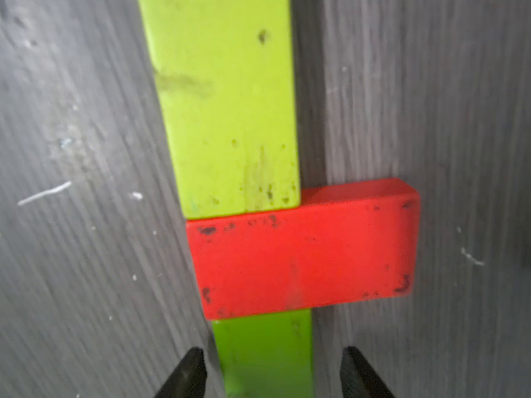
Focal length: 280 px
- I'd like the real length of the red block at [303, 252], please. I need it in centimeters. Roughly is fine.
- Around 6 centimeters
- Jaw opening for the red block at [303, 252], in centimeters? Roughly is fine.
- Around 3 centimeters
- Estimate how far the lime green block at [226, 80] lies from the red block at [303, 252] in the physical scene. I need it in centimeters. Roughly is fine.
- Around 4 centimeters
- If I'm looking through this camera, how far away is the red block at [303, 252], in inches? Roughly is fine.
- Around 3 inches
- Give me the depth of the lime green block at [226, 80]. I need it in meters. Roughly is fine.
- Around 0.06 meters
